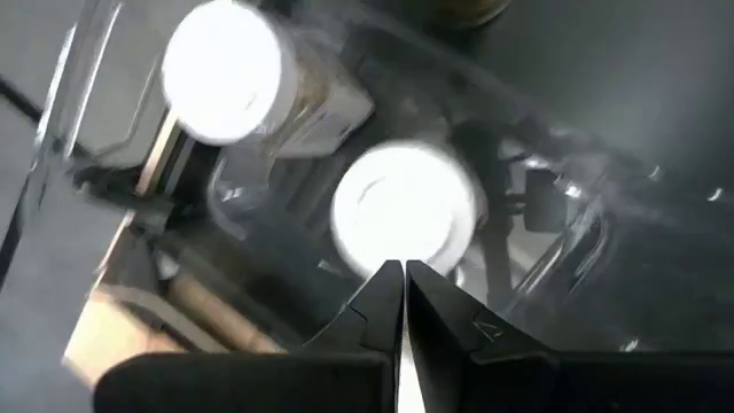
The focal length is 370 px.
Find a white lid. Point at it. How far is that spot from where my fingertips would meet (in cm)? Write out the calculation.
Where the fingertips would meet: pixel (404, 274), depth ≈ 11.0 cm
White lid: pixel (231, 80), depth ≈ 12.4 cm
Ahead = object depth - fingertip depth = 12.4 - 11.0 = 1.4 cm
Right of the fingertips ≈ -5.7 cm
Down from the fingertips ≈ -6.2 cm
Total distance = √(ahead² + right² + down²) = √(1.4² + (-5.7)² + (-6.2)²) = 8.5 cm
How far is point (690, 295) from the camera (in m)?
0.20
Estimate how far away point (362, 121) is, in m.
0.21
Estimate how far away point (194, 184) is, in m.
0.25
